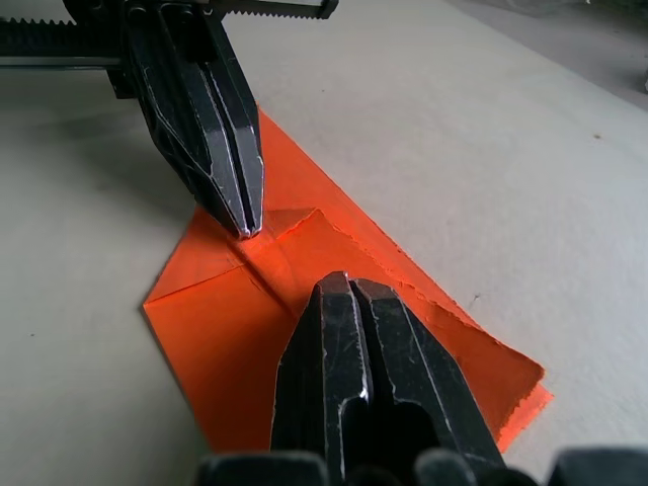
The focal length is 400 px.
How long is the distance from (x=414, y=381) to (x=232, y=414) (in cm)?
4.5

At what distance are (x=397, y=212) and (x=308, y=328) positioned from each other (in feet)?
0.247

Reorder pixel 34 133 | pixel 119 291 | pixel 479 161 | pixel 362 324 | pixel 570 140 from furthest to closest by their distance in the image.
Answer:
pixel 570 140 → pixel 479 161 → pixel 34 133 → pixel 119 291 → pixel 362 324

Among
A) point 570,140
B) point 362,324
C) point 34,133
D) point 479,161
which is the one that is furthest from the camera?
point 570,140

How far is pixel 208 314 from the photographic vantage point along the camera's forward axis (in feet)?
0.335

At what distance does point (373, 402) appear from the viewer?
0.200 ft

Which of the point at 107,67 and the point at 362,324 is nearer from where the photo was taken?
the point at 362,324

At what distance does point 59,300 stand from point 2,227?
3.1 centimetres

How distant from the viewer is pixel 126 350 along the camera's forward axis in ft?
0.312

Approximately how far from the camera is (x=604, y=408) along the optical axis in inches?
3.92

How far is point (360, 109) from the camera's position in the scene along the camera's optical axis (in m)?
0.182

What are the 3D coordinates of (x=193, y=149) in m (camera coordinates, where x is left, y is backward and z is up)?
(0.036, -0.110, 0.026)

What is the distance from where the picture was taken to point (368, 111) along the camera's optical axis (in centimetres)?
18.1

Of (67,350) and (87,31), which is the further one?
(87,31)

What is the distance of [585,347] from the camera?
112 mm

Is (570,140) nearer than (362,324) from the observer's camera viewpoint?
No

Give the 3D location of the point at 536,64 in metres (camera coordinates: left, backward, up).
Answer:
(-0.136, -0.251, 0.114)

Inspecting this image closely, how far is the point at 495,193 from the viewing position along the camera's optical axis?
0.511 ft

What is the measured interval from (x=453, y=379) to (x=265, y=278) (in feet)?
0.205

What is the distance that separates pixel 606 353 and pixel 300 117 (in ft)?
0.450

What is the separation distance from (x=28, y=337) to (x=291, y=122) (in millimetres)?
118

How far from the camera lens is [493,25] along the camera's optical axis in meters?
0.288

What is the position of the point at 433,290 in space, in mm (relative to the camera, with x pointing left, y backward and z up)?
(-33, -119, -15)
